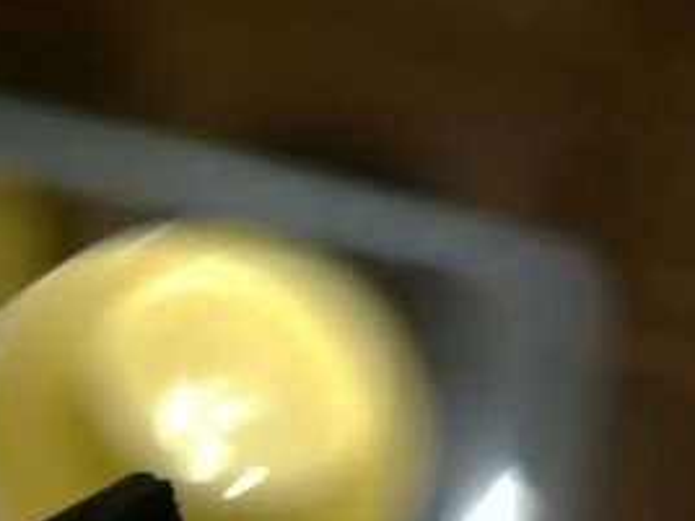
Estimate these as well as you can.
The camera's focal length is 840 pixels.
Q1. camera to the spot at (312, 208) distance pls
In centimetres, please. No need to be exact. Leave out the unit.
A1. 29

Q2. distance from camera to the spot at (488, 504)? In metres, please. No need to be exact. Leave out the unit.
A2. 0.29

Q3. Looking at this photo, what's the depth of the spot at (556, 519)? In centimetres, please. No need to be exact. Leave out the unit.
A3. 29

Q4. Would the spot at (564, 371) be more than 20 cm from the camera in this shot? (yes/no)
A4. yes

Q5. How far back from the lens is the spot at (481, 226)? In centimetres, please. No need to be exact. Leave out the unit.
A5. 28

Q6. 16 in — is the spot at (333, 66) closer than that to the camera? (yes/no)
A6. yes

